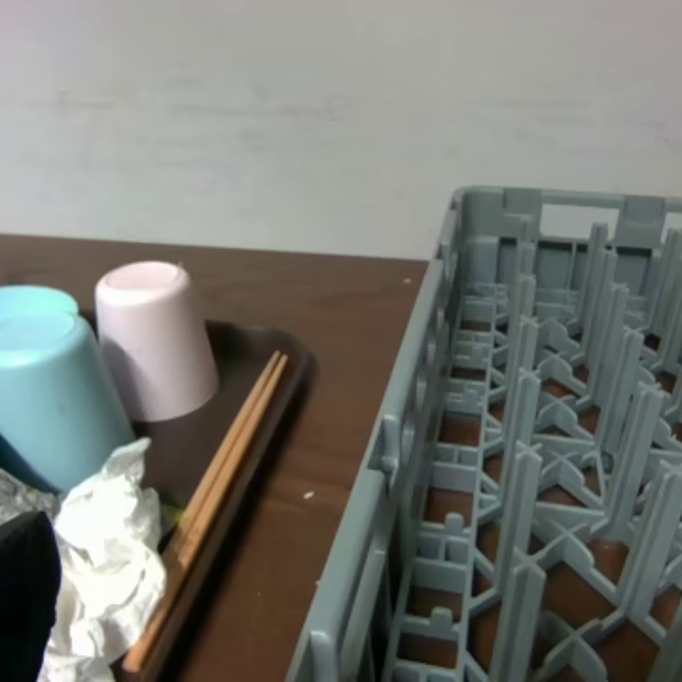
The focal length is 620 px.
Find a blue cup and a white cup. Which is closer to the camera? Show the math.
Blue cup: at (50, 400), depth ~ 30.5 cm
White cup: at (160, 360), depth ~ 36.6 cm
Comparison: 30.5 < 36.6
Closer: blue cup
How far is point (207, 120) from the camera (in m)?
0.587
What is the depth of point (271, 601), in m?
0.279
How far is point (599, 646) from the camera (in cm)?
24.9
